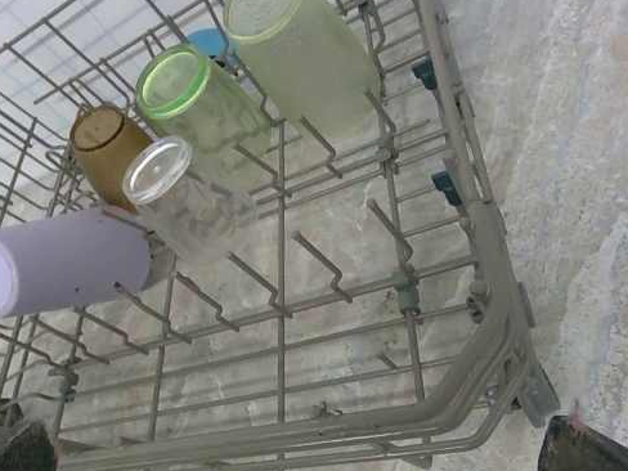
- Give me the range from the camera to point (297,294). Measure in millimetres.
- 388 millimetres.
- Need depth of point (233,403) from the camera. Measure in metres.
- The depth is 0.364 metres.
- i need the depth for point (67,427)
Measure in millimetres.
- Depth: 427 millimetres.
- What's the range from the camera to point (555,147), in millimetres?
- About 347 millimetres from the camera.
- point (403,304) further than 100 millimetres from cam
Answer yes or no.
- Yes
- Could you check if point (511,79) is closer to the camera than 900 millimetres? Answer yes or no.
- Yes
